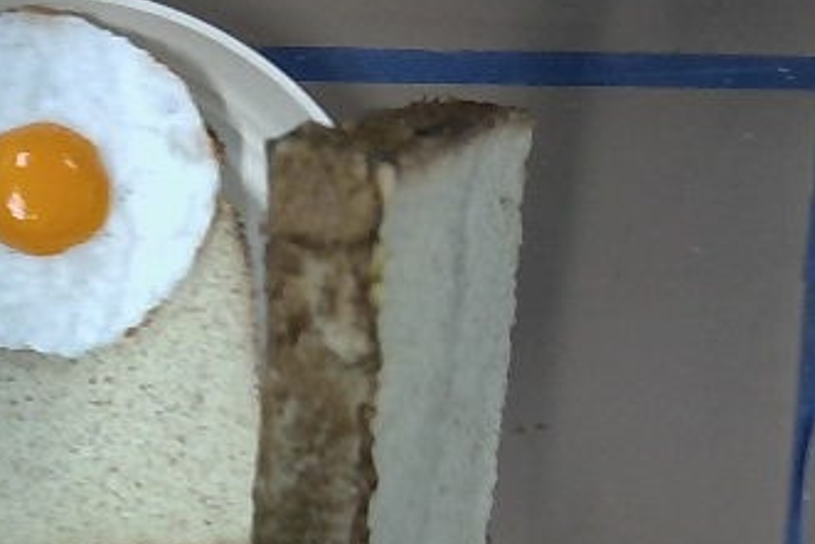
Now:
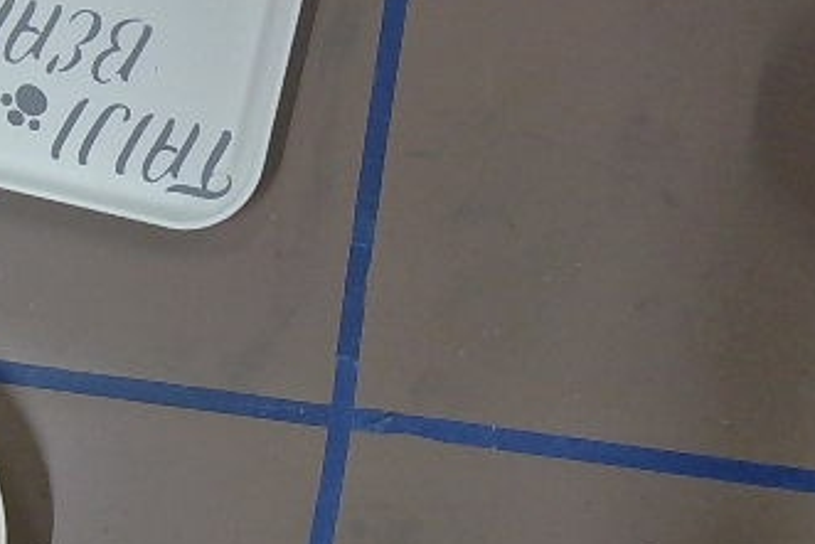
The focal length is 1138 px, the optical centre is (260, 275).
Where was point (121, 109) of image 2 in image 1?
out of view
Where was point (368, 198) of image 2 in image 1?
out of view
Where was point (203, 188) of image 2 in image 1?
out of view
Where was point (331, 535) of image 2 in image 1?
out of view
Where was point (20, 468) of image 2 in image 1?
hidden
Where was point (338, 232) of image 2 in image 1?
out of view
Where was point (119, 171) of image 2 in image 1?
out of view
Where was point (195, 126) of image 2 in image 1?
out of view
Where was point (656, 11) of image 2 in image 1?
out of view
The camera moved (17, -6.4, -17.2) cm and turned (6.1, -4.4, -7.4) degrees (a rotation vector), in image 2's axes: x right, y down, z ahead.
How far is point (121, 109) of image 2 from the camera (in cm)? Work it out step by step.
Same point in image 1: out of view, so can't triangulate
Estimated depth ≈ 50.3 cm
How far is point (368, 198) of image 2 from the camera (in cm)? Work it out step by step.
Same point in image 1: out of view, so can't triangulate
Estimated depth ≈ 50.4 cm
